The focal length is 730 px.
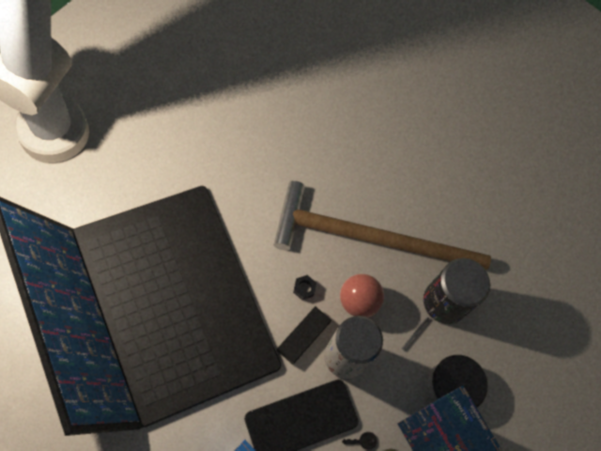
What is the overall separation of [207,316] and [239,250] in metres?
0.119

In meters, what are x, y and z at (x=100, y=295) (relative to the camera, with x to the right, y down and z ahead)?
(-0.291, 0.102, 1.086)

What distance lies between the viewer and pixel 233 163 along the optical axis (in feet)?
3.938

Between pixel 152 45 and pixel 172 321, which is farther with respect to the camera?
pixel 152 45

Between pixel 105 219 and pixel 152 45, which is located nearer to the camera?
pixel 105 219

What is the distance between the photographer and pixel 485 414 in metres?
1.089

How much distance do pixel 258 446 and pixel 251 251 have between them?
0.294 metres

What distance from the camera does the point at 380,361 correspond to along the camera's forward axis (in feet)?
3.620

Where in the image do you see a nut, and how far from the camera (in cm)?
(307, 281), 112.7 cm

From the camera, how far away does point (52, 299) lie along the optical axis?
949 mm

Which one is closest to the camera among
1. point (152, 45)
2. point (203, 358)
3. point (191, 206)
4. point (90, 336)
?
point (90, 336)

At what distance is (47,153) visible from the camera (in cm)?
113.8

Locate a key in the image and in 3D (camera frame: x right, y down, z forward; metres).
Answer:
[363, 441], at (0.092, 0.311, 1.054)

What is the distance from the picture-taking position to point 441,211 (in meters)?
1.207

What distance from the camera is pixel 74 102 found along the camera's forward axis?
3.848 ft

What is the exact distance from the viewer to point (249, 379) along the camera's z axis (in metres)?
1.062

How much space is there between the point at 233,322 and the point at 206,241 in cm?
13.4

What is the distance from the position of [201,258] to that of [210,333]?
11.6cm

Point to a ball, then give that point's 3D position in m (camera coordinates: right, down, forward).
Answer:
(362,295), at (0.090, 0.103, 1.070)

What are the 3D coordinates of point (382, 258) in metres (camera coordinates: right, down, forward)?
(0.131, 0.053, 1.165)

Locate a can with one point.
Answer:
(456, 290)
